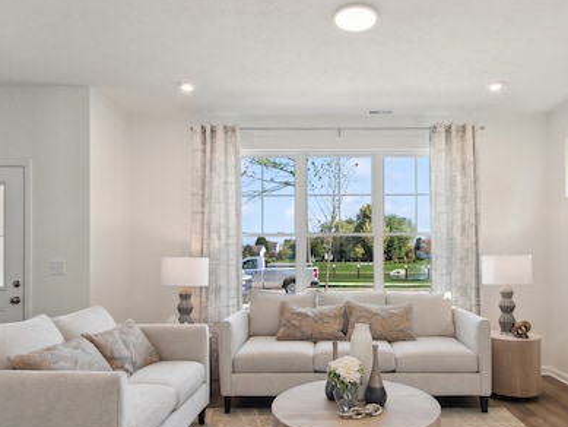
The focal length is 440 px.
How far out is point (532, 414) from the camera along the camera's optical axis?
301 centimetres

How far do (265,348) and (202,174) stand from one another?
192 centimetres

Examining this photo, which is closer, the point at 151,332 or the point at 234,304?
the point at 151,332

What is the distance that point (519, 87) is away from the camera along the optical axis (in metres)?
3.60

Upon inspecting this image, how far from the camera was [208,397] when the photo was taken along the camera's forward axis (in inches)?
126

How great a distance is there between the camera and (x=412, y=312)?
3.78 meters

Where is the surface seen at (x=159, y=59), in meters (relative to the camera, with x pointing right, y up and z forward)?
(-0.87, 1.11, 3.46)

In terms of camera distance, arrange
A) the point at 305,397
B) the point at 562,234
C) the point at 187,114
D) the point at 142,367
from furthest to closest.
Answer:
the point at 187,114 → the point at 562,234 → the point at 142,367 → the point at 305,397

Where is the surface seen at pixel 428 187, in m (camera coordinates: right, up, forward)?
(1.53, 0.27, 4.50)

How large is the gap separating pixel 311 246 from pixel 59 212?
2275mm

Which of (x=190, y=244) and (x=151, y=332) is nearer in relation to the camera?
(x=151, y=332)

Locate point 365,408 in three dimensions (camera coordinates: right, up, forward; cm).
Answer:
(43, -103, 221)

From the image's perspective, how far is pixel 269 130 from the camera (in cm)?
470

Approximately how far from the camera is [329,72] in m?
3.51

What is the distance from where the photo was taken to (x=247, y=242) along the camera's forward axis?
15.5 feet

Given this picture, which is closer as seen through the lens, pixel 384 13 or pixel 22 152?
pixel 384 13

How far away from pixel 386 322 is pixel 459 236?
1.23 meters

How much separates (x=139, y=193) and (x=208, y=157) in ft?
2.76

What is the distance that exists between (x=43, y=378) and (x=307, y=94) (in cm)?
295

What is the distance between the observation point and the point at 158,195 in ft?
15.7

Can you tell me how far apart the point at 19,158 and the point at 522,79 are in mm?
4250

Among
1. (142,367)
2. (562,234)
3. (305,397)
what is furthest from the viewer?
(562,234)

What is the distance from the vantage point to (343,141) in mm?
4603
